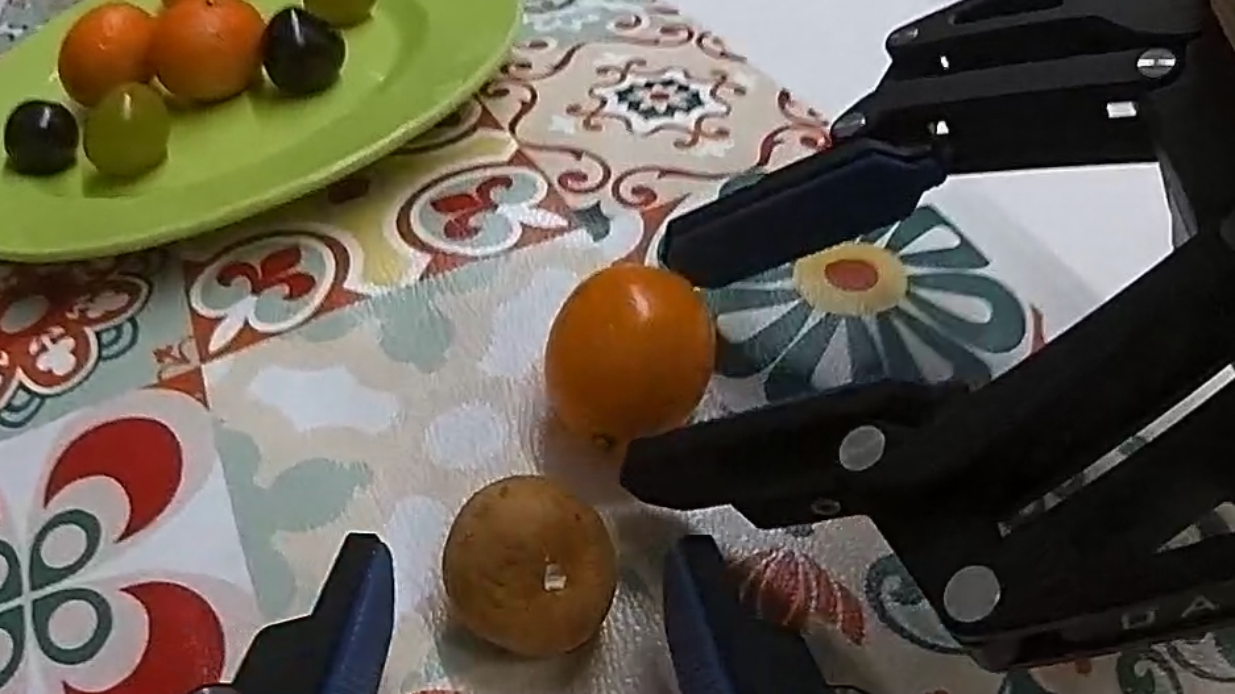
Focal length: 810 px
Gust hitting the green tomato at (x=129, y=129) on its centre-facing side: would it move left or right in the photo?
left

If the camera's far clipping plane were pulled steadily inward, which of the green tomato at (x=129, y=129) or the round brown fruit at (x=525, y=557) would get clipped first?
the green tomato

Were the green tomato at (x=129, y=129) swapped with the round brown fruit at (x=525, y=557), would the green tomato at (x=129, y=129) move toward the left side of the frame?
no

